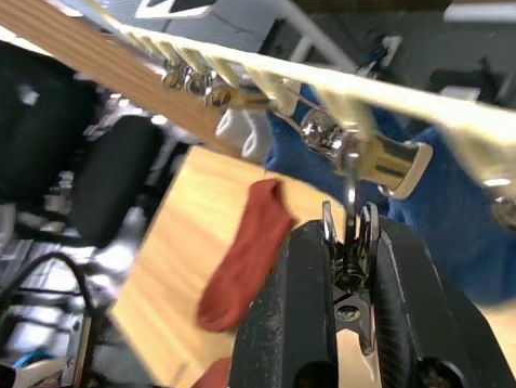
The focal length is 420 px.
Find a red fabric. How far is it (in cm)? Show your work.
Location: (237, 280)
Edges: (217, 330), (280, 184)
Apparent span = sqrt((280 - 217)**2 + (330 - 184)**2) = 159 px
Real span ~ 18.3 cm
Distance = focal length * real span / apparent span = 420 * 18.3 / 159 = 48.3 cm
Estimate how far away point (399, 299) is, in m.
0.070
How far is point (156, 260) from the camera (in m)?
0.636
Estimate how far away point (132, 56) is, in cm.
49.8
